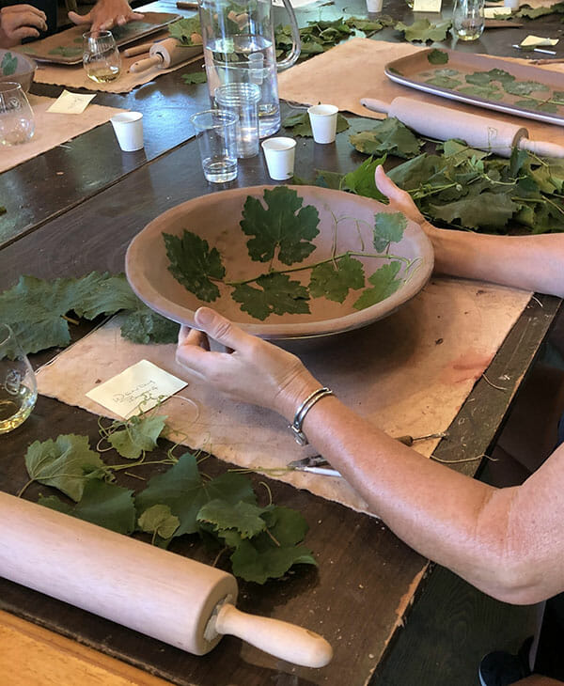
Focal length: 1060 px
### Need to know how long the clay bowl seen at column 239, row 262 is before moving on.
Around 34.7 centimeters

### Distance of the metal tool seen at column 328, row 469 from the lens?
Around 102.1 centimeters

